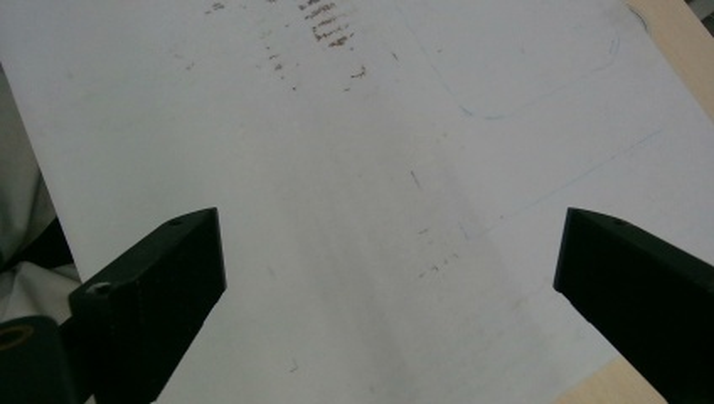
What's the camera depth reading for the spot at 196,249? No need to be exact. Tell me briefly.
In this image, the depth of the spot at 196,249 is roughly 80 mm.
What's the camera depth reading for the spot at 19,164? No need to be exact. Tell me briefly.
In this image, the depth of the spot at 19,164 is roughly 399 mm.
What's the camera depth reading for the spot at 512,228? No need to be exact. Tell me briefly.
In this image, the depth of the spot at 512,228 is roughly 278 mm.
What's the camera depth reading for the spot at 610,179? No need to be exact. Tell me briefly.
In this image, the depth of the spot at 610,179 is roughly 296 mm.
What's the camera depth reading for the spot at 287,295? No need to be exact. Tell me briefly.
In this image, the depth of the spot at 287,295 is roughly 252 mm.
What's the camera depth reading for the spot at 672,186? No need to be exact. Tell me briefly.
In this image, the depth of the spot at 672,186 is roughly 300 mm.
